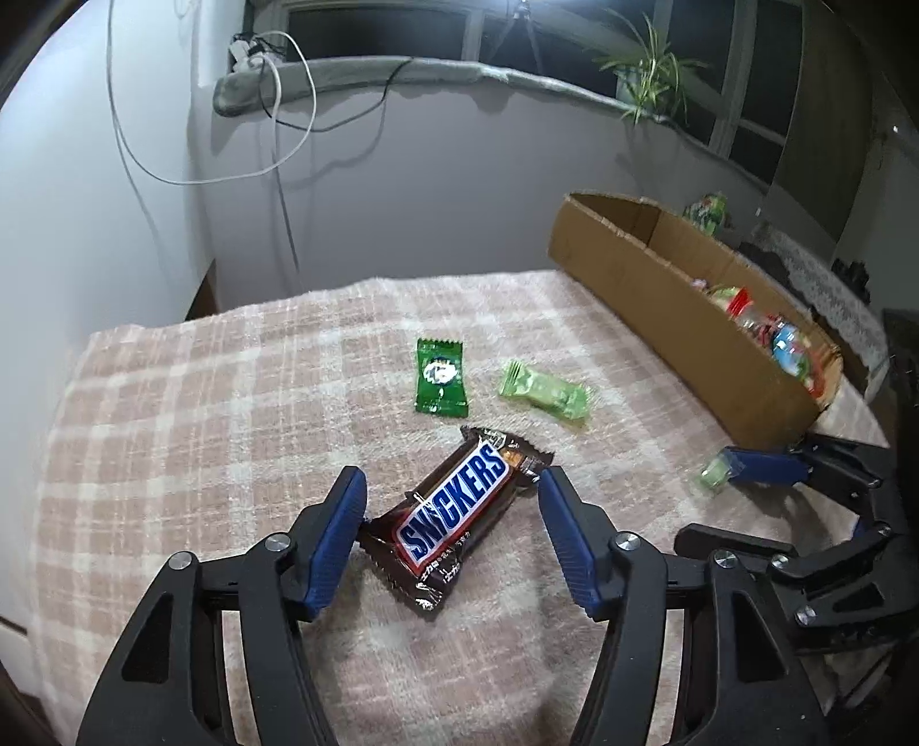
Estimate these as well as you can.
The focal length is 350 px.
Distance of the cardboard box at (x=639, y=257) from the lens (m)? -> ~0.197 m
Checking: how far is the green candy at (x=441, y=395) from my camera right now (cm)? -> ~16.5 cm
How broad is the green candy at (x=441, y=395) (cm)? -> ~2.2 cm
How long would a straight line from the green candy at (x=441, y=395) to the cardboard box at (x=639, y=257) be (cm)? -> ~15.6 cm
